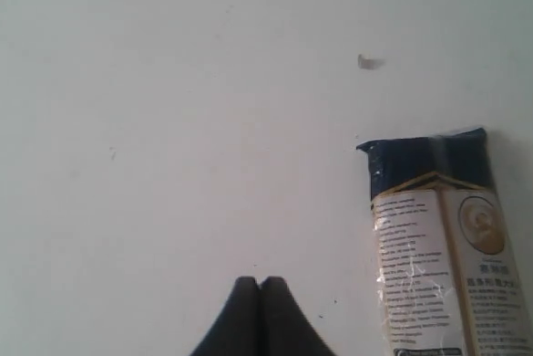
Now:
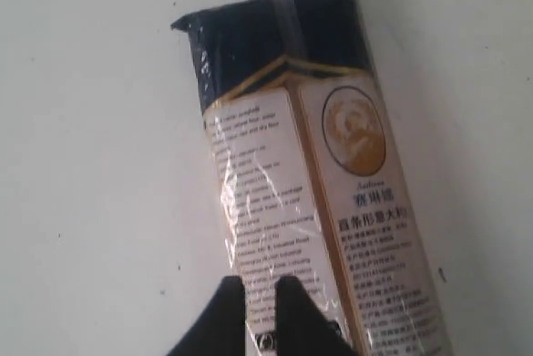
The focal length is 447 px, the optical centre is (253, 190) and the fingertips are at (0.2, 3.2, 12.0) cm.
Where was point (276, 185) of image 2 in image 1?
[422, 249]
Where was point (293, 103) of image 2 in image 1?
[439, 199]
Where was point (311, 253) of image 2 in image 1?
[444, 298]
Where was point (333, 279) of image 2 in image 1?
[460, 318]
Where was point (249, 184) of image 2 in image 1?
[401, 246]
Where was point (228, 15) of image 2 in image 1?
[399, 144]
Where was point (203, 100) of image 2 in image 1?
[373, 191]
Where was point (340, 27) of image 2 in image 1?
[475, 161]
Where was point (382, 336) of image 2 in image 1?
out of view
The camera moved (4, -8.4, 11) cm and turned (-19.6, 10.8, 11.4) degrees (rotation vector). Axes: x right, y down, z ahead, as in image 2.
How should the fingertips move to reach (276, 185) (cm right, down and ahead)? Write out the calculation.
Same point in image 1: (422, 249)
Lens distortion: small
Corrected for the turn = (422, 249) rotated by (19.6, -10.8, -11.4) degrees = (327, 70)
Parallax in y = 70 - 185 = -115 px
Pixels from centre = 70 - 190 = -120 px
Depth = (focal length × move down - pixels from centre × move ahead) / parallax = (447 × (-8.4) - (-120) × 11) / (-115) = (-3754.8 - (-1320)) / (-115) = -2434.8 / (-115) = 21.2 cm
Right of the camera = (x - centre x) × depth / focal length = (276 - 253) × 21.2 / 447 = 1.1 cm
Down from the camera = (y - centre y) × depth / focal length = (185 - 190) × 21.2 / 447 = -0.2 cm
Offset = (right, down, depth) - fingertips = (1.1, -0.2, 21.2) - (0.2, 3.2, 12.0) = (0.9, -3.4, 9.2) cm
Would the fingertips close on that exact spot? no
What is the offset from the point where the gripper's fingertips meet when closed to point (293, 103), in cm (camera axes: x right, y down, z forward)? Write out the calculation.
Same point in image 1: (439, 199)
Lens distortion: small
Corrected for the turn = (439, 199) rotated by (19.6, -10.8, -11.4) degrees = (338, 16)
Parallax in y = 16 - 103 = -87 px
Pixels from centre = 16 - 190 = -174 px
Depth = (focal length × move down - pixels from centre × move ahead) / parallax = (447 × (-8.4) - (-174) × 11) / (-87) = (-3754.8 - (-1914)) / (-87) = -1840.8 / (-87) = 21.2 cm
Right of the camera = (x - centre x) × depth / focal length = (293 - 253) × 21.2 / 447 = 1.9 cm
Down from the camera = (y - centre y) × depth / focal length = (103 - 190) × 21.2 / 447 = -4.1 cm
Offset = (right, down, depth) - fingertips = (1.9, -4.1, 21.2) - (0.2, 3.2, 12.0) = (1.7, -7.3, 9.2) cm
Would the fingertips close on that exact spot? no
